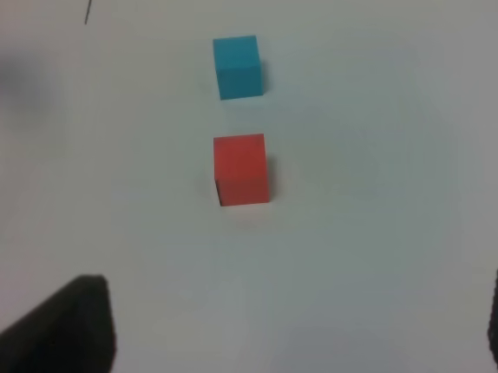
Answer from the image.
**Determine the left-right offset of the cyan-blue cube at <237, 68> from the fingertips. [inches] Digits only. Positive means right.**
-1.5

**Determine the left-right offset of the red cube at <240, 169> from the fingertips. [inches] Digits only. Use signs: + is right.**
-1.2

